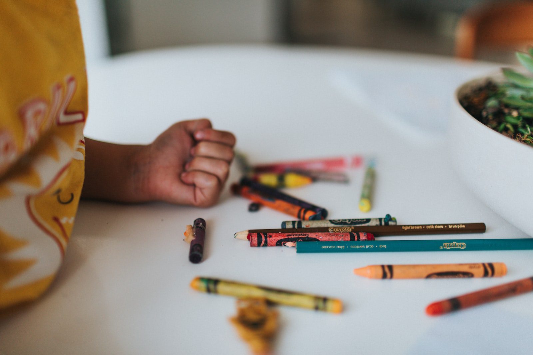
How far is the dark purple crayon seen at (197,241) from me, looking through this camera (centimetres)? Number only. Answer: 35
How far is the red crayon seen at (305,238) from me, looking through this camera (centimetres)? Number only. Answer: 35
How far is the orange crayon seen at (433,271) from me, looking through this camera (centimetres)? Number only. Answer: 33
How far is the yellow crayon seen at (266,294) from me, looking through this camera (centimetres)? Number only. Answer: 31
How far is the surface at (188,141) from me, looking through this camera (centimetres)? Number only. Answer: 41
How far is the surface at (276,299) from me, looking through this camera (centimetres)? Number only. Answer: 31
